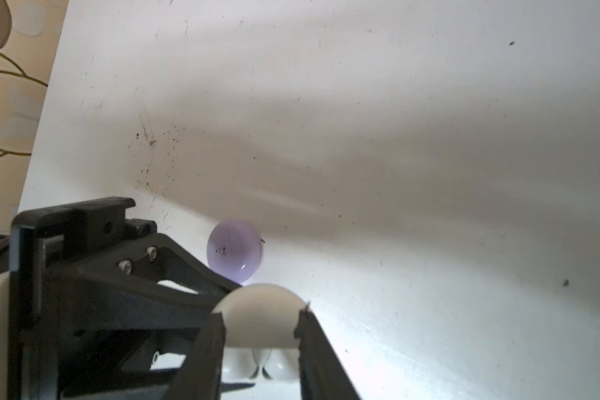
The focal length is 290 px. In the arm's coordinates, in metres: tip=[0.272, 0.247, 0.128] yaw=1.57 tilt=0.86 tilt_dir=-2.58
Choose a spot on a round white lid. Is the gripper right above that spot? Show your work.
Round white lid: at (261, 302)
Spot straight below the gripper: (269, 323)
Gap right in the picture ≈ -0.004 m
Gap up in the picture ≈ 0.006 m
Picture right, in the arm's axes = (cos(yaw), sin(yaw)) = (cos(1.57), sin(1.57)) = (0.001, 1.000)
Picture up, in the arm's axes = (-sin(yaw), cos(yaw)) = (-1.000, 0.001)
Move = gap right × picture right + gap up × picture up = -0.004 × (0.001, 1.000) + 0.006 × (-1.000, 0.001) = (-0.006, -0.004) m
New position = tip + move = (0.272, 0.247) + (-0.006, -0.004) = (0.266, 0.243) m
Length of the move = √((-0.006)² + (-0.004)²) = 0.007 m
Lined up (within 0.02 m)? 0.007 < 0.02, so yes
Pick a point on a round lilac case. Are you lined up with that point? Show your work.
Round lilac case: at (233, 249)
Spot straight below the gripper: (269, 323)
Gap right in the picture ≈ -0.084 m
Gap up in the picture ≈ 0.020 m
Picture right, in the arm's axes = (cos(yaw), sin(yaw)) = (cos(1.57), sin(1.57)) = (0.001, 1.000)
Picture up, in the arm's axes = (-sin(yaw), cos(yaw)) = (-1.000, 0.001)
Move = gap right × picture right + gap up × picture up = -0.084 × (0.001, 1.000) + 0.020 × (-1.000, 0.001) = (-0.020, -0.084) m
New position = tip + move = (0.272, 0.247) + (-0.020, -0.084) = (0.252, 0.163) m
Length of the move = √((-0.020)² + (-0.084)²) = 0.086 m
Lined up (within 0.02 m)? 0.086 ≥ 0.02, so no
